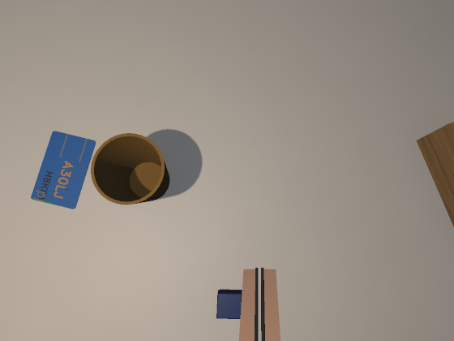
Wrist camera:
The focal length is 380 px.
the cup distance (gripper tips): 35.7 centimetres
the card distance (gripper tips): 40.4 centimetres
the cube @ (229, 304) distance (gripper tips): 30.5 centimetres
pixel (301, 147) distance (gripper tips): 35.7 centimetres
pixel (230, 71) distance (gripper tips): 39.6 centimetres
